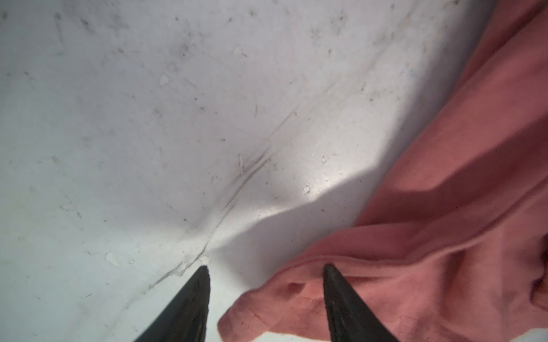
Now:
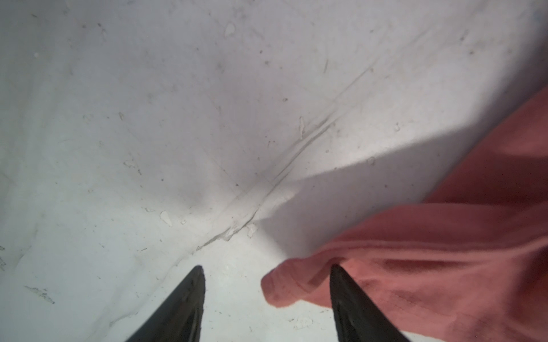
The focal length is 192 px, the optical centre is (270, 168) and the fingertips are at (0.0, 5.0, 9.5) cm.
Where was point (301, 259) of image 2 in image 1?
[257, 289]
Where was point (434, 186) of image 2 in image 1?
[362, 207]
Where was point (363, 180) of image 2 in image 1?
[302, 206]
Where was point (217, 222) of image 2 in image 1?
[168, 258]
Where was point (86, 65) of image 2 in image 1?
[11, 112]
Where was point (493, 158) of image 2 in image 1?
[399, 184]
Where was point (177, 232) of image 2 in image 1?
[126, 273]
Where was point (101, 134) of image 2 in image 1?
[32, 179]
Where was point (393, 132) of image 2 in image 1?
[321, 164]
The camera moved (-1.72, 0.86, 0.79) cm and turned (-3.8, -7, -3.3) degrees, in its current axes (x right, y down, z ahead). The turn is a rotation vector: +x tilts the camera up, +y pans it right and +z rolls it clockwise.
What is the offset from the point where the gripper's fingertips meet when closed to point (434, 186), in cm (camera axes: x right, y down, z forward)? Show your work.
Same point in image 1: (362, 207)
Lens distortion: small
With the camera's turn undone = (362, 207) rotated by (3.8, 7, 3.3) degrees = (389, 202)
Disparity in x = 389 - 434 = -45 px
Pixels from centre = 389 - 270 = 119 px
Depth = (focal length × move right - pixels from centre × move ahead) / disparity = (192 × (-1.72) - 119 × 0.79) / (-45) = (-330.24 - 94.01) / (-45) = -424.25 / (-45) = 9.4 cm
Right of the camera = (x - centre x) × depth / focal length = (434 - 270) × 9.4 / 192 = 8.0 cm
Down from the camera = (y - centre y) × depth / focal length = (186 - 168) × 9.4 / 192 = 0.9 cm
Offset = (right, down, depth) - fingertips = (8.0, 0.9, 9.4) - (0.0, 5.0, 9.5) = (8.0, -4.1, -0.1) cm
Would the fingertips close on that exact spot? no
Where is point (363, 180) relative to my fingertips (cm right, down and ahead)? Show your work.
Same point in image 1: (302, 206)
Lens distortion: small
With the camera's turn undone = (302, 206) rotated by (3.8, 7, 3.3) degrees = (324, 196)
Disparity in x = 324 - 363 = -39 px
Pixels from centre = 324 - 270 = 54 px
Depth = (focal length × move right - pixels from centre × move ahead) / disparity = (192 × (-1.72) - 54 × 0.79) / (-39) = (-330.24 - 42.66) / (-39) = -372.9 / (-39) = 9.6 cm
Right of the camera = (x - centre x) × depth / focal length = (363 - 270) × 9.6 / 192 = 4.6 cm
Down from the camera = (y - centre y) × depth / focal length = (180 - 168) × 9.6 / 192 = 0.6 cm
Offset = (right, down, depth) - fingertips = (4.6, 0.6, 9.6) - (0.0, 5.0, 9.5) = (4.6, -4.4, 0.1) cm
Would the fingertips close on that exact spot? no
